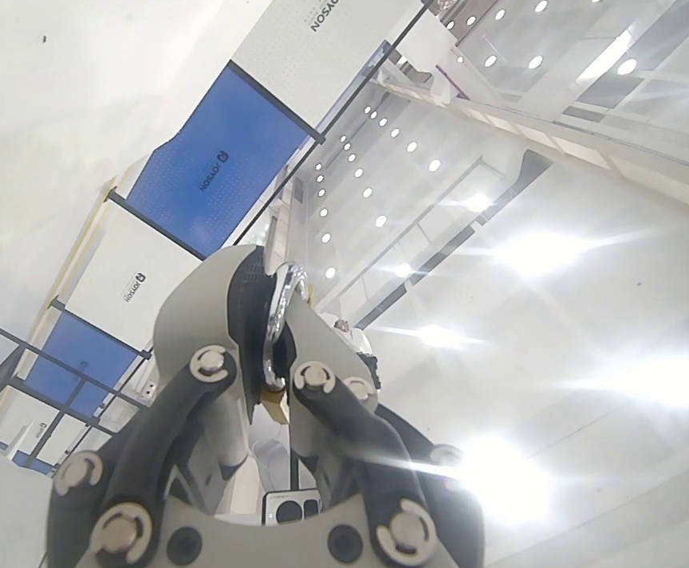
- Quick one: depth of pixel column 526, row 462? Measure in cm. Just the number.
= 516.6
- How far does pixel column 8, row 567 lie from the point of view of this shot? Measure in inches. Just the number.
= 11.4
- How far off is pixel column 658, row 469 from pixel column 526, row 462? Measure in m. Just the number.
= 1.340
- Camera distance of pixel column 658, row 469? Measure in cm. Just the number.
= 448.5
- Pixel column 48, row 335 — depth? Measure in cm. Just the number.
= 391.1
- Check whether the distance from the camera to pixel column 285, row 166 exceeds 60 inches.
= Yes.
